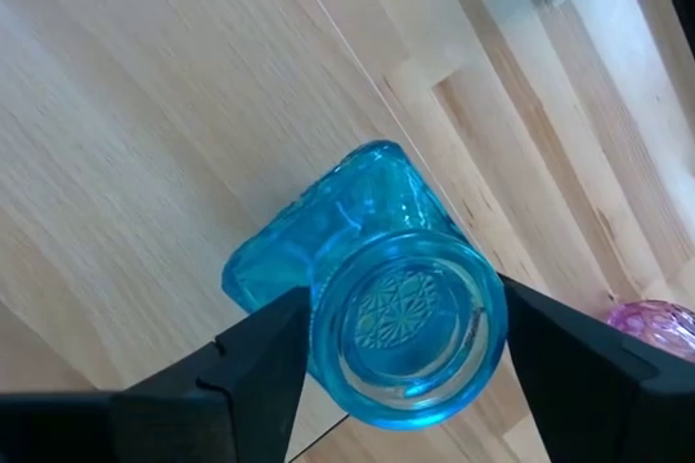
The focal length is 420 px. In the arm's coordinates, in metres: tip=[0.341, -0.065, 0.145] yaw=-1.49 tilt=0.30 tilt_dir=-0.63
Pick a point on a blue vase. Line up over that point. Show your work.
Blue vase: at (427, 306)
Going straight down, the gripper lands at: (408, 303)
Gap right in the picture ≈ 0.005 m
Gap up in the picture ≈ 0.000 m
Picture right, in the arm's axes = (cos(yaw), sin(yaw)) = (cos(-1.49), sin(-1.49)) = (0.081, -0.997)
Picture up, in the arm's axes = (-sin(yaw), cos(yaw)) = (0.997, 0.081)
Move = gap right × picture right + gap up × picture up = 0.005 × (0.081, -0.997) + 0.000 × (0.997, 0.081) = (0.000, -0.005) m
Goal = tip + move = (0.341, -0.065) + (0.000, -0.005) = (0.341, -0.070) m
Distance to move = √(0.000² + (-0.005)²) = 0.005 m
Lined up already (within 0.02 m)? 0.005 < 0.02, so yes
